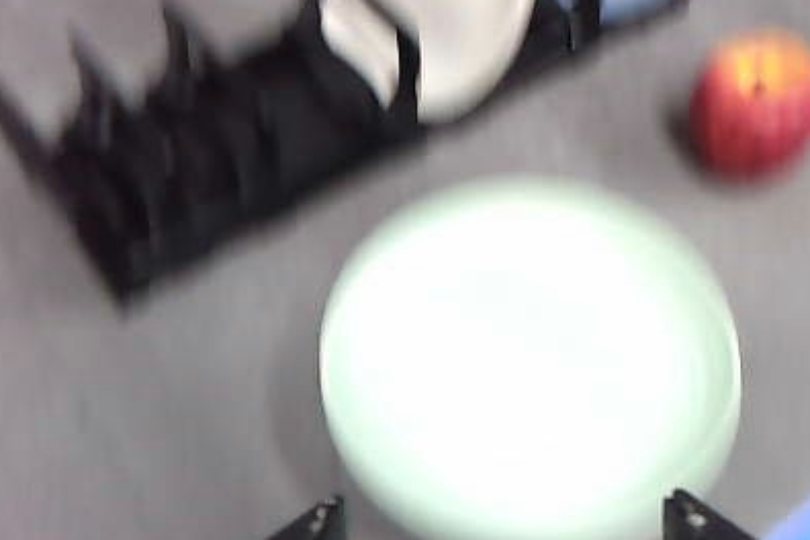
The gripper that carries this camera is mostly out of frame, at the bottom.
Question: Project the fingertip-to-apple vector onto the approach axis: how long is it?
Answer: about 393 mm

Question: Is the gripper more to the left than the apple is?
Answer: yes

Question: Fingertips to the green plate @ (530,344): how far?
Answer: about 332 mm

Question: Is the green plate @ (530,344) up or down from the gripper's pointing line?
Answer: down

